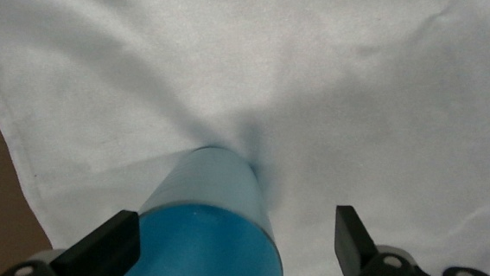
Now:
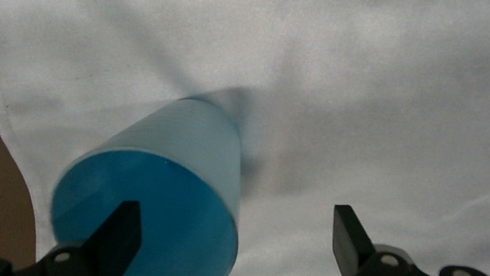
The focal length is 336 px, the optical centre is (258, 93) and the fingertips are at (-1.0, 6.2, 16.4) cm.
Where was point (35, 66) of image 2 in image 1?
[62, 135]
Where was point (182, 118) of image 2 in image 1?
[205, 164]
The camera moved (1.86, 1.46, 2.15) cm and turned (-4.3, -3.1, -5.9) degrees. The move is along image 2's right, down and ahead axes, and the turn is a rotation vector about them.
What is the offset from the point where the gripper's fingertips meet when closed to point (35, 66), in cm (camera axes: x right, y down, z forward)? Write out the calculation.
Same point in image 1: (62, 135)
Lens distortion: small
Without the rotation = (62, 135) rotated by (4.3, 3.1, 5.9) degrees = (85, 90)
Parallax in x = 85 - 35 = 50 px
Pixels from centre = 85 - 258 = -173 px
Depth = (focal length × move right - pixels from centre × move ahead) / parallax = (336 × 1.86 - (-173) × 2.15) / 50 = (624.96 - (-371.95)) / 50 = 996.91 / 50 = 19.9 cm
Right of the camera = (x - centre x) × depth / focal length = (35 - 258) × 19.9 / 336 = -13.2 cm
Down from the camera = (y - centre y) × depth / focal length = (66 - 93) × 19.9 / 336 = -1.6 cm
From the fingertips = (right, down, depth) - fingertips = (-13.2, -1.6, 19.9) - (-1.0, 6.2, 16.4) = (-12.2, -7.8, 3.5) cm
Between the fingers? no
